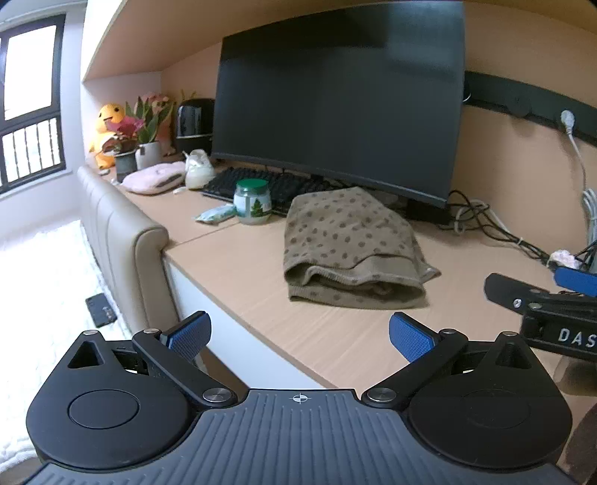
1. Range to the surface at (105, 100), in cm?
123.3 cm
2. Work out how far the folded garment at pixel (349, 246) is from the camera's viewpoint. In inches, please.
15.1 in
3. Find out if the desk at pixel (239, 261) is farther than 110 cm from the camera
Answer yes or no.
no
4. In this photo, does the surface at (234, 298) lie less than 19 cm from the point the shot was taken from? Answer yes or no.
no
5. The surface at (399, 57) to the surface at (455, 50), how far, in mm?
113 mm
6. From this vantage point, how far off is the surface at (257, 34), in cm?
60.4 cm
